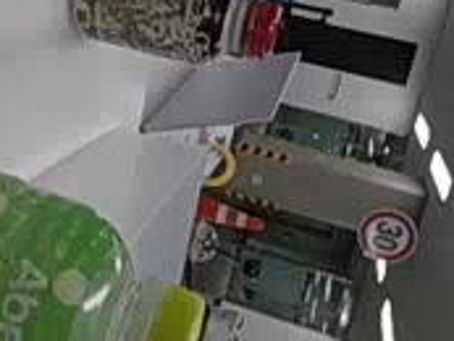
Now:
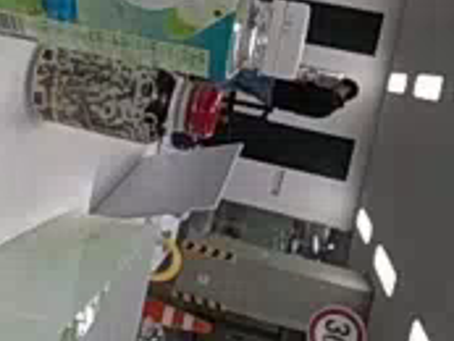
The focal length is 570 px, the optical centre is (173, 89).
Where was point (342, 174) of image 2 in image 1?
[402, 79]
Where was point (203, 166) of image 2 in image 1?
[259, 78]
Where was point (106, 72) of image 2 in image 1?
out of view
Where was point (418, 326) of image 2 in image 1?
out of view
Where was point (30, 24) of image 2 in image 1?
out of view
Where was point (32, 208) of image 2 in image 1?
[81, 128]
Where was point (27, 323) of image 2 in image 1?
hidden
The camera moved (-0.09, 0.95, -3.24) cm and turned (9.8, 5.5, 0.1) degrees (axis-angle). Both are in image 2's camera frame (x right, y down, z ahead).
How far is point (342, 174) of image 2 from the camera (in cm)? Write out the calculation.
In image 1: (402, 79)
Lens distortion: small
Corrected for the turn = (402, 79) rotated by (-9.8, -5.5, -0.1) degrees = (343, 176)
Parallax in y = 176 - 174 = 2 px, too small to triangulate
Depth ~ 832.4 cm
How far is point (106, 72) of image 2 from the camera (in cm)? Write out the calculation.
In image 1: out of view, so can't triangulate
Depth ~ 39.5 cm
